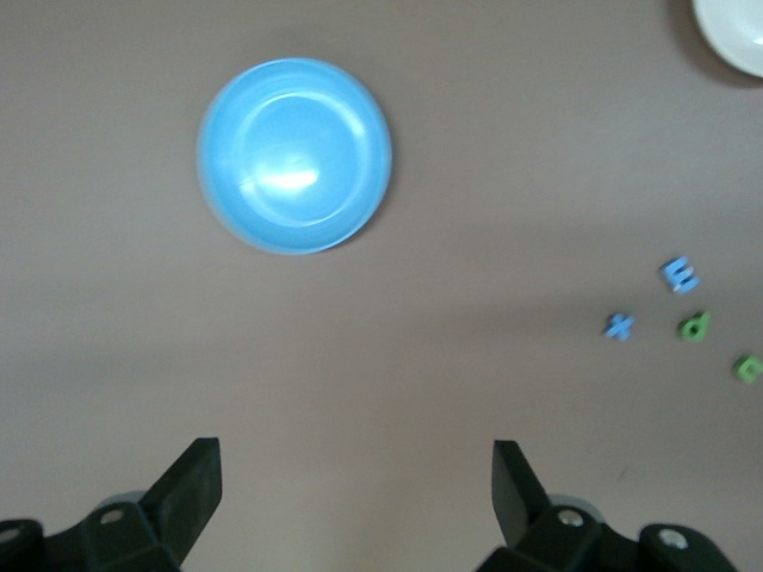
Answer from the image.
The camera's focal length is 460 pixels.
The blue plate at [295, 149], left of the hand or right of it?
Looks like left.
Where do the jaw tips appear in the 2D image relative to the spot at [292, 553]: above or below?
The jaw tips appear above the spot at [292, 553] in the 2D image.
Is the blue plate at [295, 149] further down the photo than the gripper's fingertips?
No.
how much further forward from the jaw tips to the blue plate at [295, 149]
35.2 centimetres more.
